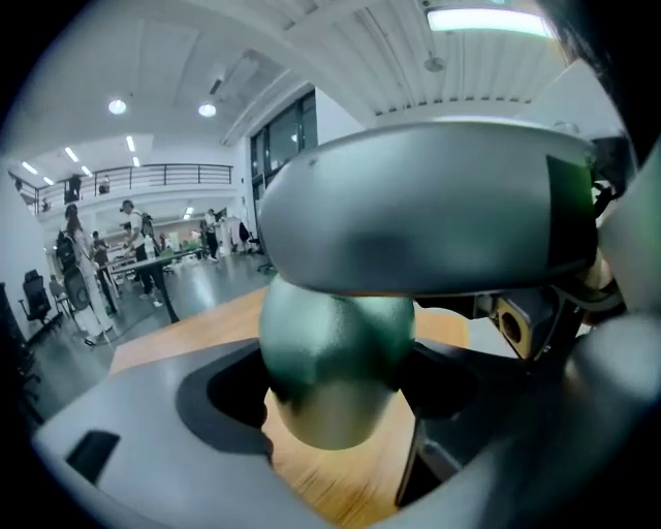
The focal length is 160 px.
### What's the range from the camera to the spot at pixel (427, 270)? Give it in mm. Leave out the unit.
36

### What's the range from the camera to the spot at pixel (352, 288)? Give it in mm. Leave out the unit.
39

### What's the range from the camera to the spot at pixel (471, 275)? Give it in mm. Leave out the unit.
33

